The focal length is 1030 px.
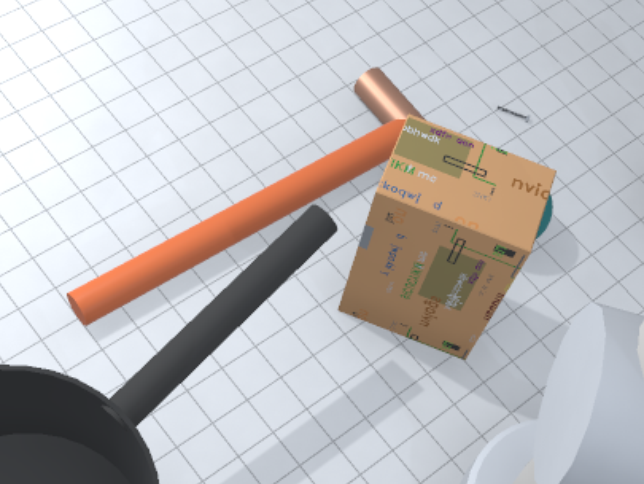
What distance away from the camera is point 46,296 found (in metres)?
0.701

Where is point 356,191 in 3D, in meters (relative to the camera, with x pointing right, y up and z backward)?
(0.026, 0.037, -0.782)

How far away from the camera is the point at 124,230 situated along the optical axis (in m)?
0.737

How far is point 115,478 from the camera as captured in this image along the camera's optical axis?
0.637m

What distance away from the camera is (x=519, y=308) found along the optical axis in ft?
2.453

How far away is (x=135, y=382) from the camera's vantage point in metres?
0.573

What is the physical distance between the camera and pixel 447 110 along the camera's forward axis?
0.835m

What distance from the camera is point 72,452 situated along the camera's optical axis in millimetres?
642

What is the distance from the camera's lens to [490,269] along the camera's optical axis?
0.622 m

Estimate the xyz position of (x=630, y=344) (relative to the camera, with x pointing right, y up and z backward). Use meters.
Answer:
(0.143, -0.047, -0.473)

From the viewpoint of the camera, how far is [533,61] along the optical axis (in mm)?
876
